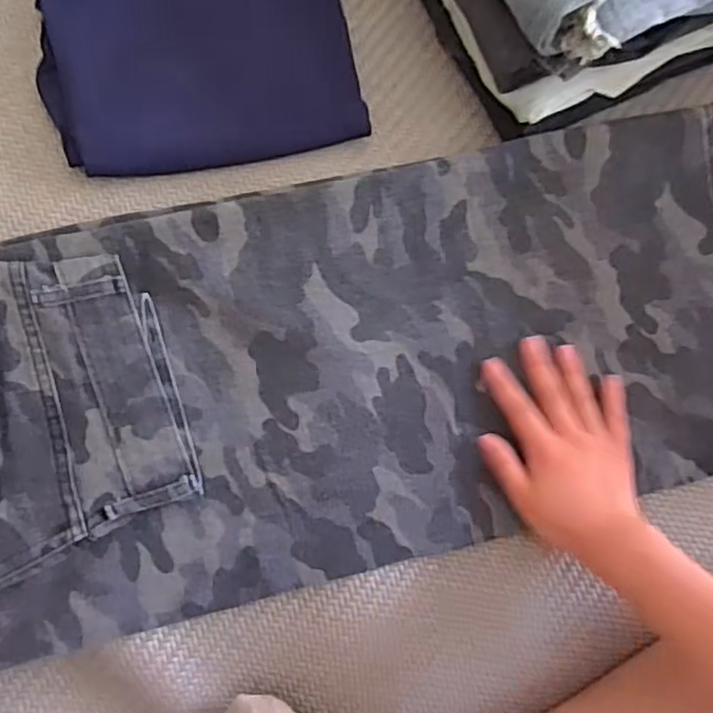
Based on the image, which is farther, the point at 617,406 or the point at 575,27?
the point at 617,406

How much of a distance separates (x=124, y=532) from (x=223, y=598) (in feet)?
0.28

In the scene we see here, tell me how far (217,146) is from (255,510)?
0.913 ft

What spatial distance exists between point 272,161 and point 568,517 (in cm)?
35.3

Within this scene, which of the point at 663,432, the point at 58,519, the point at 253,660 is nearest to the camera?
the point at 58,519

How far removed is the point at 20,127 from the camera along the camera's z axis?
499 mm

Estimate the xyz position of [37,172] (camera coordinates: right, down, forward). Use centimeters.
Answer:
(-24.8, -14.0, 49.4)

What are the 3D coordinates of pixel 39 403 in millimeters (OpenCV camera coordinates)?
(-223, 34, 441)

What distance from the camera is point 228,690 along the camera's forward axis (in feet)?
1.52

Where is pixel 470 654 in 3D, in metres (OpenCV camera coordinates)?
(0.085, 0.228, 0.490)

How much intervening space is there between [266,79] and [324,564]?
365 millimetres

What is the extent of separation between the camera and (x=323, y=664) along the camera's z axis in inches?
18.60

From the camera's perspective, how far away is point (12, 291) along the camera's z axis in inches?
17.45

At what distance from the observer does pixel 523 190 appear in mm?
546

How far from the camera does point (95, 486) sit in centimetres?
42.6

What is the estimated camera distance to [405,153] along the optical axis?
550 millimetres

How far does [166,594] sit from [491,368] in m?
0.29

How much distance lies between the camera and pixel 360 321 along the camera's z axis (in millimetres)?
508

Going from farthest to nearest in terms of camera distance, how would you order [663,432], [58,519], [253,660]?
1. [663,432]
2. [253,660]
3. [58,519]

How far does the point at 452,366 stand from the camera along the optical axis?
20.37 inches

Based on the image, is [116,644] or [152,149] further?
[152,149]

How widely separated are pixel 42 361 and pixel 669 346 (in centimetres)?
48.2

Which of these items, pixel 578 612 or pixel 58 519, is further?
pixel 578 612
